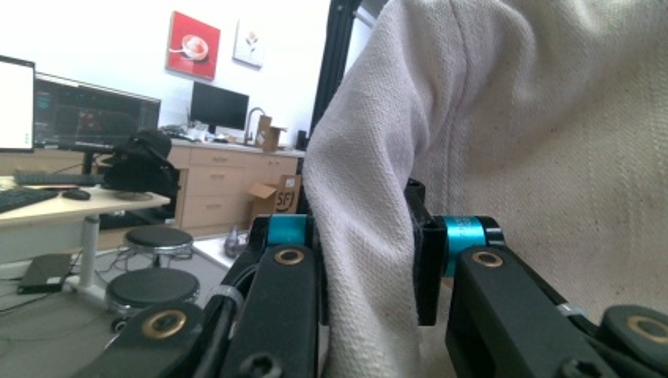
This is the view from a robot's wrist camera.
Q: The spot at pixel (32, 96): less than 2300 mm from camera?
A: yes
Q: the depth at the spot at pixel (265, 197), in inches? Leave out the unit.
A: 128.8
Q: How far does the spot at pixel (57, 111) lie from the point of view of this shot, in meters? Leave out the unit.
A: 1.562
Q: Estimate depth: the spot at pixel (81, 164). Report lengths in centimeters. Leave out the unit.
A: 204.9
